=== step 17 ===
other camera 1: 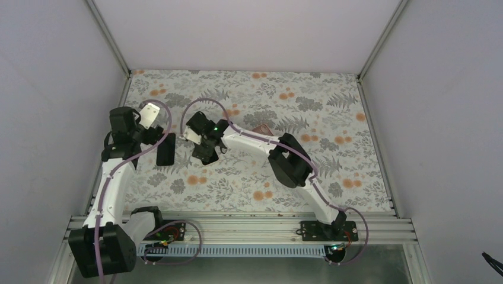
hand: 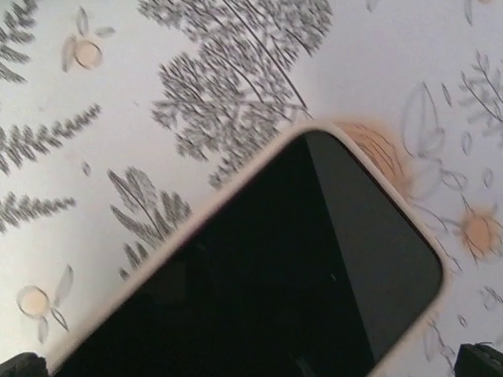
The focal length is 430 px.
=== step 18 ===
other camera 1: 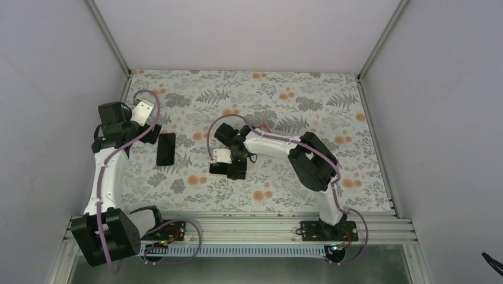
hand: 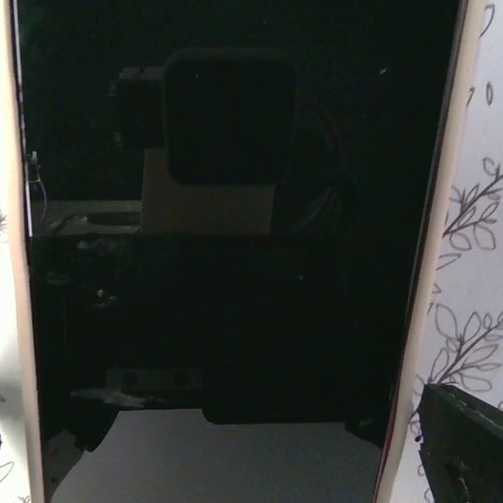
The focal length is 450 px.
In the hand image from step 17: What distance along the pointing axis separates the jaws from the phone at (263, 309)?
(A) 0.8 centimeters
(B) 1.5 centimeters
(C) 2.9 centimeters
(C)
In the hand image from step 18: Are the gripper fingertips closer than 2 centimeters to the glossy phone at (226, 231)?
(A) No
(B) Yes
(A)
